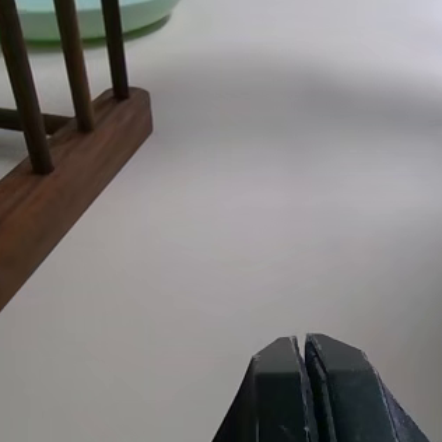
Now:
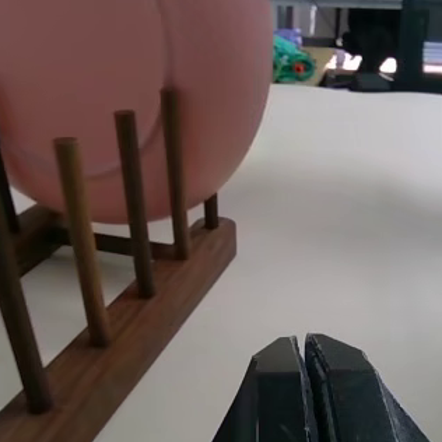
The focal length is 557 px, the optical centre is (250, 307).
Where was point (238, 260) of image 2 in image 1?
[155, 135]
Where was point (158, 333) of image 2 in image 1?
[59, 213]
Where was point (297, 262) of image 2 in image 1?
[221, 138]
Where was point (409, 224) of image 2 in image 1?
[344, 99]
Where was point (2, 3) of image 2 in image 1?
out of view
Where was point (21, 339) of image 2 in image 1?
out of view
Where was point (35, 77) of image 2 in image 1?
out of view
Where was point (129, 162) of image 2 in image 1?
[1, 2]
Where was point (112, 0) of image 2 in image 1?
out of view
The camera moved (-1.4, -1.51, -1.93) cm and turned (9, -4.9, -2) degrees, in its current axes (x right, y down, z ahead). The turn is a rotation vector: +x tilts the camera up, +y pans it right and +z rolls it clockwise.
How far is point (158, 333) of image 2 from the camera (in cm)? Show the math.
Match in image 1: (59, 213)
Lens distortion: small
With the camera's turn undone = (59, 213) rotated by (-9, 4.9, 2) degrees = (115, 297)
Parallax in x = 115 - 158 = -43 px
Pixels from centre = 115 - 250 = -135 px
Depth = (focal length · move right - pixels from centre · move ahead) / parallax = (557 · (-1.4) - (-135) · (-1.93)) / (-43) = (-779.8 - 260.55) / (-43) = -1040.35 / (-43) = 24.2 cm
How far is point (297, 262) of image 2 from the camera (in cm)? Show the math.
Match in image 1: (221, 138)
Lens distortion: small
With the camera's turn undone = (221, 138) rotated by (-9, 4.9, 2) degrees = (273, 230)
Parallax in y = 230 - 262 = -32 px
Pixels from centre = 230 - 307 = -77 px
Depth = (focal length · move down - pixels from centre · move ahead) / parallax = (557 · (-1.51) - (-77) · (-1.93)) / (-32) = (-841.07 - 148.61) / (-32) = -989.68 / (-32) = 30.9 cm
